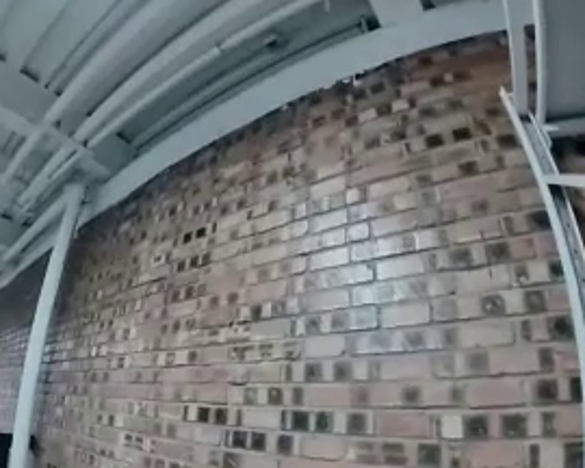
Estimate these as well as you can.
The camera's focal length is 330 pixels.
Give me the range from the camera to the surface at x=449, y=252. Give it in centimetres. About 73.4 cm
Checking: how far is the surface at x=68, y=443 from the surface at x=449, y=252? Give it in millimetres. About 1661 mm
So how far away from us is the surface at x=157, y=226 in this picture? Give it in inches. About 55.5 in
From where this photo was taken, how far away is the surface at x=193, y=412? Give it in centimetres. About 82.8 cm
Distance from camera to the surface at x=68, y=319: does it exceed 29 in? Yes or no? Yes
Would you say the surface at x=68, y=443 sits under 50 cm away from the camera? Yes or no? No
